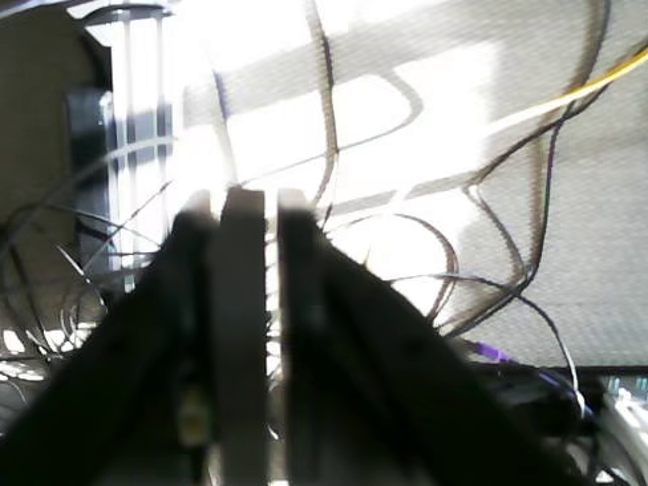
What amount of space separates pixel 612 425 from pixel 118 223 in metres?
0.575

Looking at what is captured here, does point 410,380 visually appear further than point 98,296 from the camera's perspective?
No

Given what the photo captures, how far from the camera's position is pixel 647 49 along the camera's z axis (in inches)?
29.93

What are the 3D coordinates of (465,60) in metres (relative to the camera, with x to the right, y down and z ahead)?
(0.139, -0.182, 0.754)

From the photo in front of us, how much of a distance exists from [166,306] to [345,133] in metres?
0.693

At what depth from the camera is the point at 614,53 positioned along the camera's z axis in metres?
0.762

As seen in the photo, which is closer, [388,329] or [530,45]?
[388,329]

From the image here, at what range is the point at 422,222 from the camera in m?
0.809

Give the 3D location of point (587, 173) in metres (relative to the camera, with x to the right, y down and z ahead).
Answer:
(0.277, -0.073, 0.803)

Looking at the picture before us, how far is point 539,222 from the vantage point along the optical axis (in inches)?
32.19

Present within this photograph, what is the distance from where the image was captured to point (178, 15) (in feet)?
2.344

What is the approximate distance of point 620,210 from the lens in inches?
32.27

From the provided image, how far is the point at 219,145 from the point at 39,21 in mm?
217

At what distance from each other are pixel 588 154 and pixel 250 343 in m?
0.767

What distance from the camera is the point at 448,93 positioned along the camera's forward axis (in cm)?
76.4

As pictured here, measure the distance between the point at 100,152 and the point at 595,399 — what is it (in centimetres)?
61.1

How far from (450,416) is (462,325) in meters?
0.797

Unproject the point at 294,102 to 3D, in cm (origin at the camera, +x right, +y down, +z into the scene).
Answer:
(-3.3, -14.3, 75.5)

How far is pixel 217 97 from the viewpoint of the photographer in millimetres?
746

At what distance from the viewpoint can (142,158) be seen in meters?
0.716
